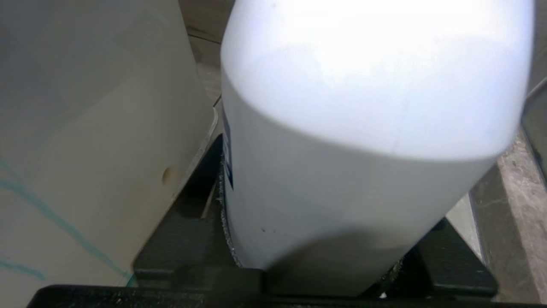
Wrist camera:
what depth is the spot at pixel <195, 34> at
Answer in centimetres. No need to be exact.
52 centimetres.
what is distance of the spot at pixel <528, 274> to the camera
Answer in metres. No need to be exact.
0.23 metres.
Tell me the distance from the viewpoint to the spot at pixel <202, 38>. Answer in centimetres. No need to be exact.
53 centimetres.
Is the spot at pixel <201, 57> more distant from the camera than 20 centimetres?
Yes.
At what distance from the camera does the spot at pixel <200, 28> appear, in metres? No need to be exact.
0.51 metres.
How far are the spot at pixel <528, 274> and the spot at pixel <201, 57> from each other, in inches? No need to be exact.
20 inches.
